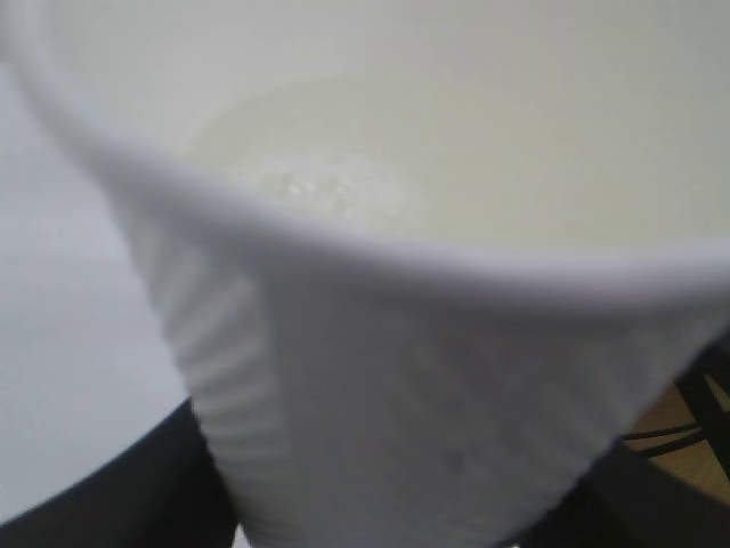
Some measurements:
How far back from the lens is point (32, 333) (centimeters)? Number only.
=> 29.5
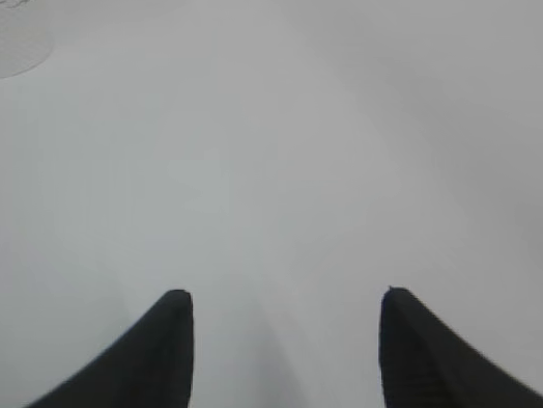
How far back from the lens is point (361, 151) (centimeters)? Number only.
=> 25.1
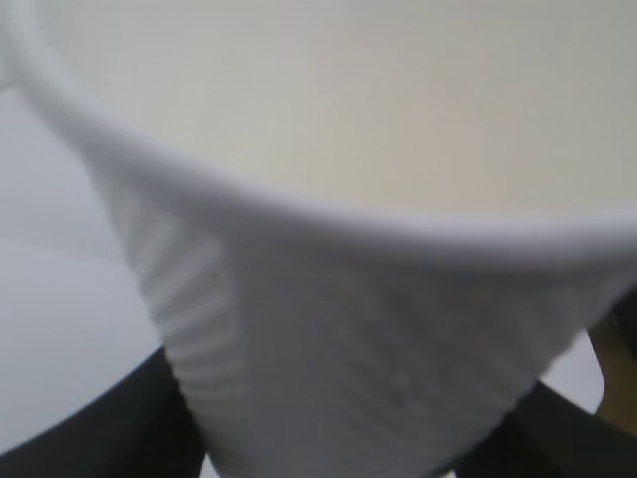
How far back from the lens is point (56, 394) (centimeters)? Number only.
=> 25.8
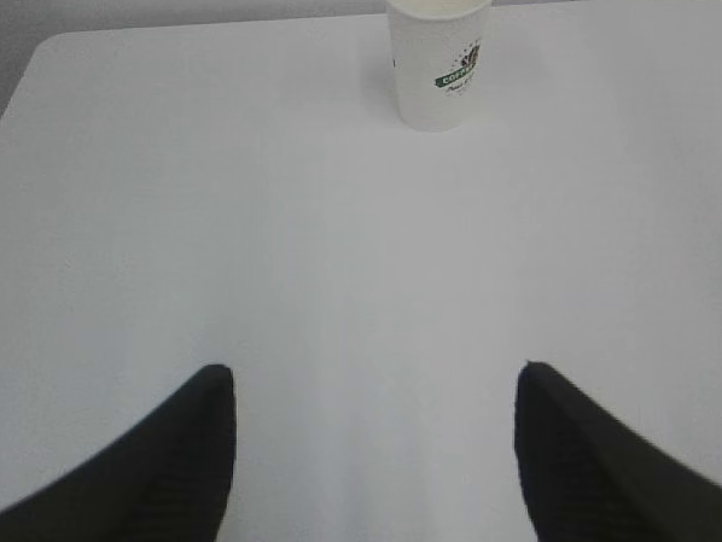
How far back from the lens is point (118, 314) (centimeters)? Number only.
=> 41.7
